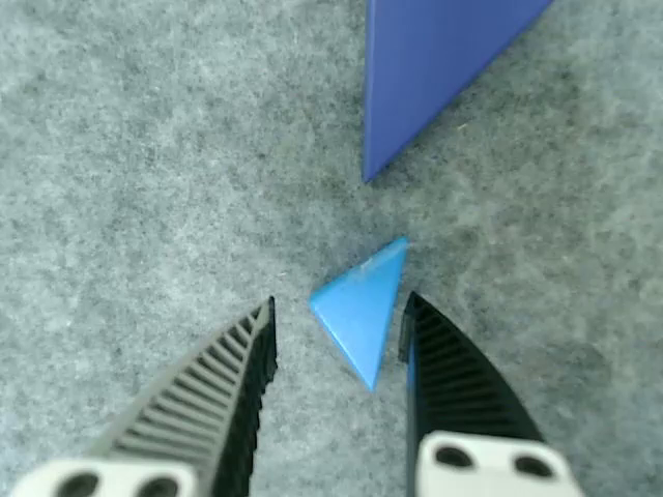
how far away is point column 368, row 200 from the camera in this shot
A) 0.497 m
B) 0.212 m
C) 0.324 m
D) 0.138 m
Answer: D
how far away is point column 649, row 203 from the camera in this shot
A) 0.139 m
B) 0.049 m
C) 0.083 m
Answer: A
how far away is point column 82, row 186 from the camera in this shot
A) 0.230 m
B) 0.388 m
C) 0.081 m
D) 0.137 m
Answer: D
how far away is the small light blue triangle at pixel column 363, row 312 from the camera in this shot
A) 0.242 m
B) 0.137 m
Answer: B
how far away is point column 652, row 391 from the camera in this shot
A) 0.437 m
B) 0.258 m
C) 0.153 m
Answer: C
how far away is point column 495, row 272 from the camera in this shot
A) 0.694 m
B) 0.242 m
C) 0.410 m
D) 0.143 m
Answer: D
